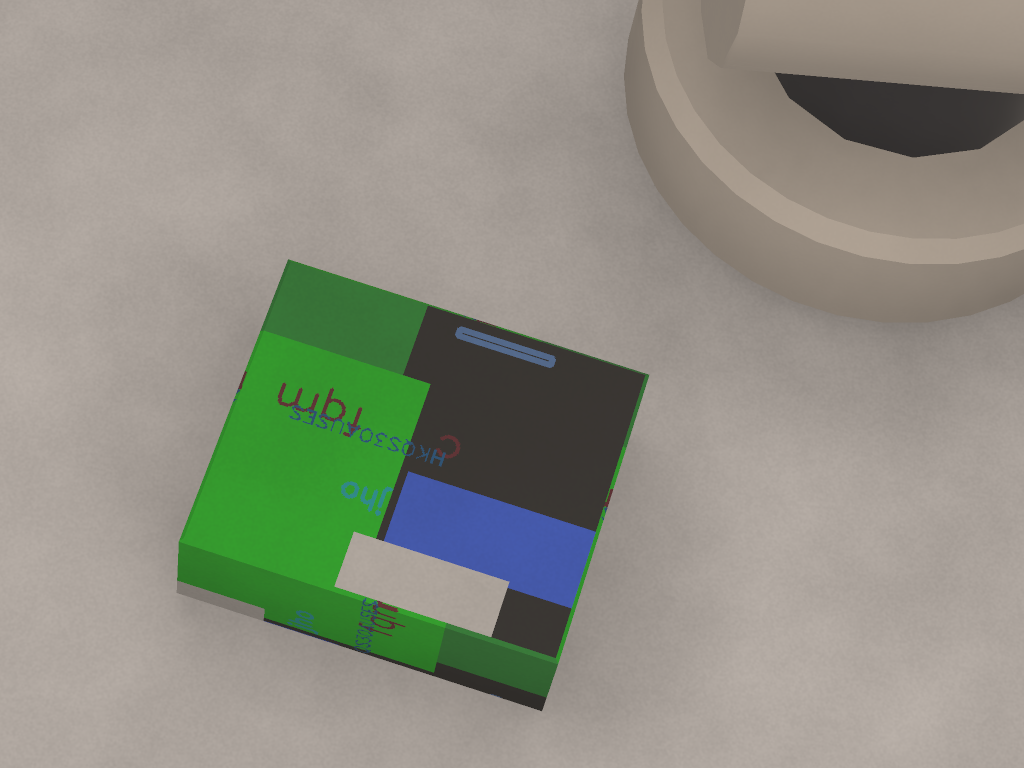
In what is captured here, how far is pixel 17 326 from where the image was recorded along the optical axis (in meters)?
0.667

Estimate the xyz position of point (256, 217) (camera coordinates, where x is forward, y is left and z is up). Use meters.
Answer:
(0.686, 0.057, 0.037)

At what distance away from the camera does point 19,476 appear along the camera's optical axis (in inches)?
25.66

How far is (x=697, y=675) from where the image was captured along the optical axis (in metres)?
0.649

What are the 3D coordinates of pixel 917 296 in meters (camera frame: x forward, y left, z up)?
(0.677, -0.089, 0.019)

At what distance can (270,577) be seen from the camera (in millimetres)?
621

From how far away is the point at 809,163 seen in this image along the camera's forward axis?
66.7 centimetres

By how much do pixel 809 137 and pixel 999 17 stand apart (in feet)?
0.238

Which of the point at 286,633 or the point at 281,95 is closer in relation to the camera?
the point at 286,633

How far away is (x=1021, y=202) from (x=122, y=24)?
0.677ft

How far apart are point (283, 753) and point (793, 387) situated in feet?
0.464

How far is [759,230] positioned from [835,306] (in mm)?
27

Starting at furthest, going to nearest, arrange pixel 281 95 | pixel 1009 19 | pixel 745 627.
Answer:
pixel 281 95, pixel 745 627, pixel 1009 19

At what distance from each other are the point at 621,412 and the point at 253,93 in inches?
4.83

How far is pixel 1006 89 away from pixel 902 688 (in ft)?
0.418

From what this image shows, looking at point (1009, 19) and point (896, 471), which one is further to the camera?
point (896, 471)

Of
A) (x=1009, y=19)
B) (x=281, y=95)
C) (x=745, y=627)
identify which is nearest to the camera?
(x=1009, y=19)

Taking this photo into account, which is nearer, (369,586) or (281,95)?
(369,586)

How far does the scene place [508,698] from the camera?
2.099 feet

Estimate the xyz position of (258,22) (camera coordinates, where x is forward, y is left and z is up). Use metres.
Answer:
(0.709, 0.058, 0.083)

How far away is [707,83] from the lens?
2.209 ft

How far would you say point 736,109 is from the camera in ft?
2.202

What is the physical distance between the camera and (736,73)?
67.5 centimetres
